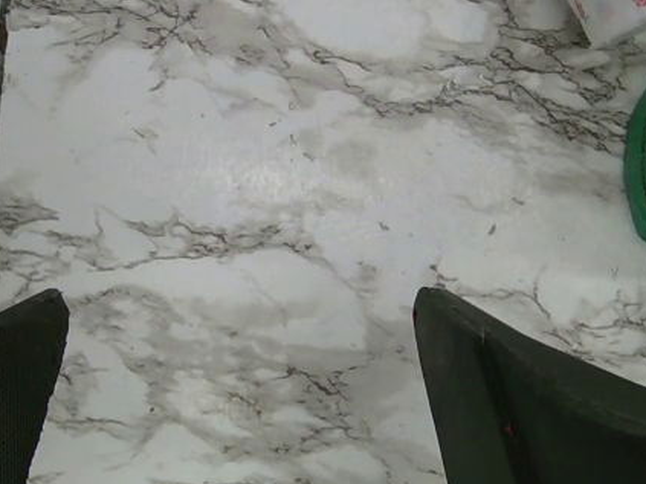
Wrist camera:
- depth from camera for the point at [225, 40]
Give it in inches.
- Approx. 12.5in.
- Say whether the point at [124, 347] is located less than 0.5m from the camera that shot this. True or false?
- True.
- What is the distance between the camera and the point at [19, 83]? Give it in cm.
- Approx. 31.8cm.
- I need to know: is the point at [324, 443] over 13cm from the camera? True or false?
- True.
